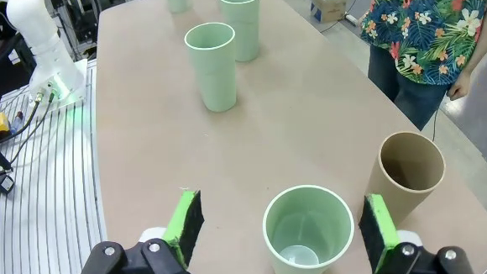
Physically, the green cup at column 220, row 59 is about 17.3 centimeters in length.
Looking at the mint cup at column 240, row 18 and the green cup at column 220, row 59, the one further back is the mint cup.
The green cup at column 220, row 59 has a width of 7.4 centimeters.
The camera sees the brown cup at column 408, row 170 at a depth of 37.3 centimeters.
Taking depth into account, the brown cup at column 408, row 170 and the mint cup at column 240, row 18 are 44.7 centimeters apart.
